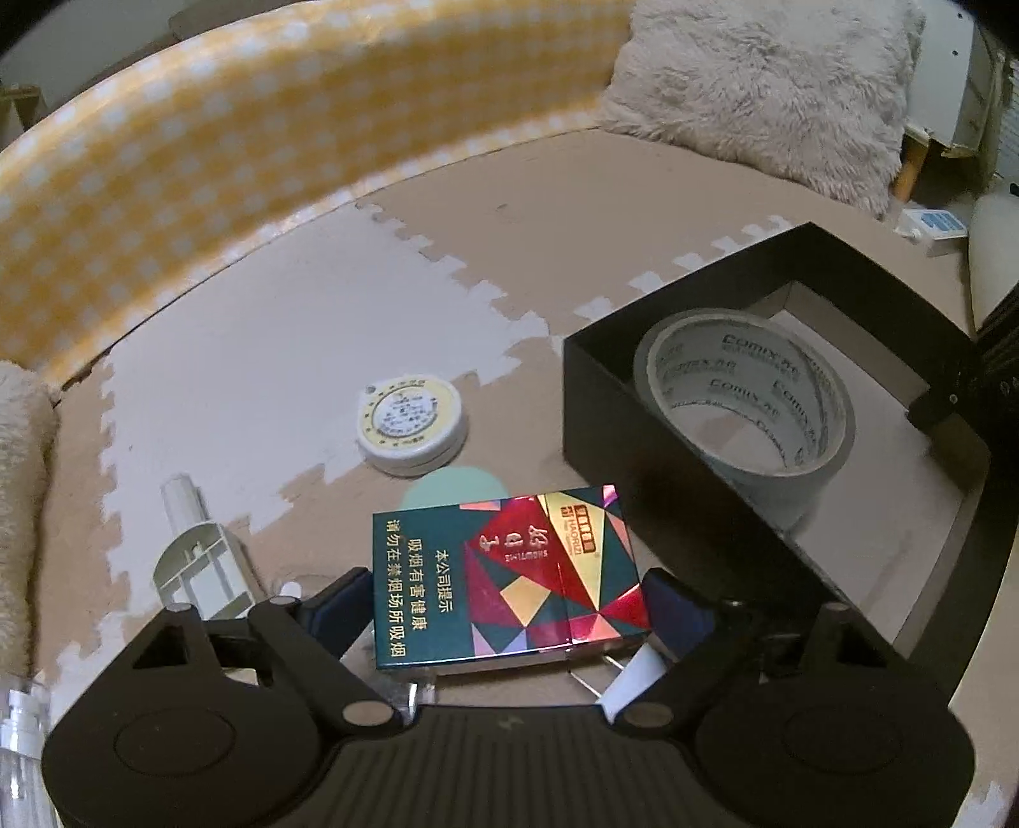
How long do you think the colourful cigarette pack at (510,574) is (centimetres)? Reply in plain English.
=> At its longest, the colourful cigarette pack at (510,574) measures roughly 7.9 cm.
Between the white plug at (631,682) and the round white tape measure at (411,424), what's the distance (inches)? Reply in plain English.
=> In the real scene, the white plug at (631,682) and the round white tape measure at (411,424) are separated by 5.4 in, point to point.
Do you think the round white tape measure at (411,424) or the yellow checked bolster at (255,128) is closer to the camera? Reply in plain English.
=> Looking at the round white tape measure at (411,424) and the yellow checked bolster at (255,128), the camera sits closer to the round white tape measure.
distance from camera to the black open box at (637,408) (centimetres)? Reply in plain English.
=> Seen from the camera, the black open box at (637,408) lies at a depth of 13.9 cm.
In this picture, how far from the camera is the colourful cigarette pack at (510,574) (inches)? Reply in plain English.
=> The colourful cigarette pack at (510,574) appears at a camera distance of 5.4 in.
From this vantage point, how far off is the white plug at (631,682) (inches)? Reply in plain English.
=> Looking through the camera, the white plug at (631,682) is about 5.2 in away.
